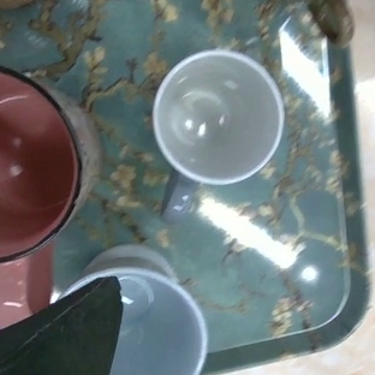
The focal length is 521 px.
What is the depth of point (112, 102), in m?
0.339
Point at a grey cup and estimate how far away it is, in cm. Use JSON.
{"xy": [219, 117], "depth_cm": 32.7}
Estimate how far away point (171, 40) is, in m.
0.341
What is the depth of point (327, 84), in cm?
37.2
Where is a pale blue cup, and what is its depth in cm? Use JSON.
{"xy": [155, 344], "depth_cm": 31.5}
